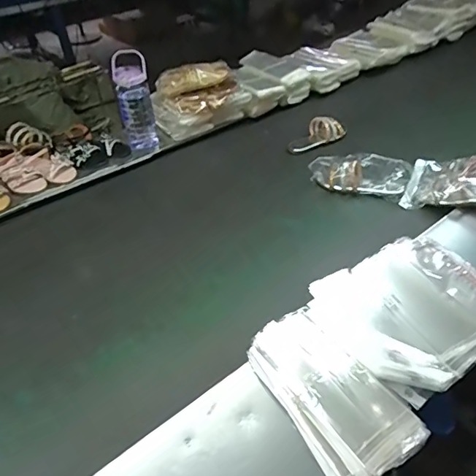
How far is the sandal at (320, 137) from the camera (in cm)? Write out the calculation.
Edges: (287, 148), (345, 128)
Real size ≈ 20.0 cm
Size in the image = √((345 − 287)² + (148 − 128)²) = 61 px
Focal length ≈ 450 px
Distance from the camera = focal length × real size ÷ size in the image = 450 × 20.0 ÷ 61 = 147.5 cm
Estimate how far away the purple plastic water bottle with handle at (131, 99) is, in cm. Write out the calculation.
Edges: (125, 48), (142, 151)
Real size ≈ 32.9 cm
Size in the image = √((142 − 125)² + (151 − 48)²) = 104 px
Distance from the camera = focal length × real size ÷ size in the image = 450 × 32.9 ÷ 104 = 142.4 cm
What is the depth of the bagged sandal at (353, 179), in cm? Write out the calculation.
Edges: (307, 166), (409, 179)
Real size ≈ 28.8 cm
Size in the image = √((409 − 307)² + (179 − 166)²) = 103 px
Distance from the camera = focal length × real size ÷ size in the image = 450 × 28.8 ÷ 103 = 125.8 cm
